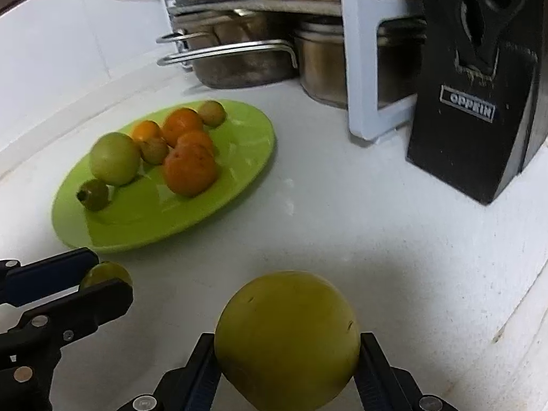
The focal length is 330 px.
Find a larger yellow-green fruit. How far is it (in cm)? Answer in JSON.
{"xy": [286, 338], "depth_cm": 9.2}
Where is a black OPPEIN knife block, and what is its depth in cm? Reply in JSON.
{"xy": [479, 128], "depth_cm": 18.4}
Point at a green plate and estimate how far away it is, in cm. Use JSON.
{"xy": [143, 213], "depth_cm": 24.7}
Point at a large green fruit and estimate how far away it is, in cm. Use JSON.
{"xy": [114, 157], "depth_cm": 25.1}
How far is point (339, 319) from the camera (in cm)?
9.7
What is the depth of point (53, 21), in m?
0.314
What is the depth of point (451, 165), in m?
0.218
